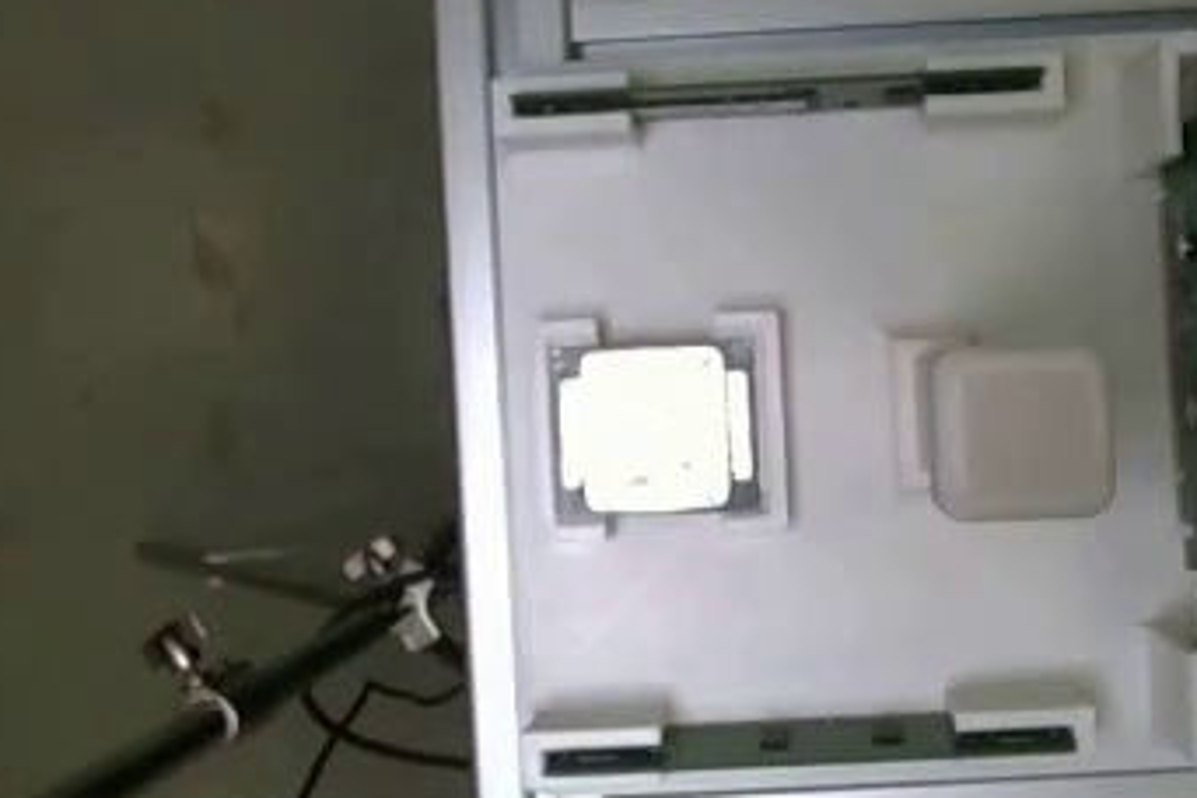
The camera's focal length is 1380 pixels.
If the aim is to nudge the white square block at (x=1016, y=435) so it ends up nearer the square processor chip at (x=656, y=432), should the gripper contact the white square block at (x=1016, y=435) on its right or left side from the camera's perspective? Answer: right
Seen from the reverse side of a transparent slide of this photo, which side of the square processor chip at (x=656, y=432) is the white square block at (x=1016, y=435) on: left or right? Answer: left
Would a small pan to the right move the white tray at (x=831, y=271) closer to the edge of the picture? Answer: no
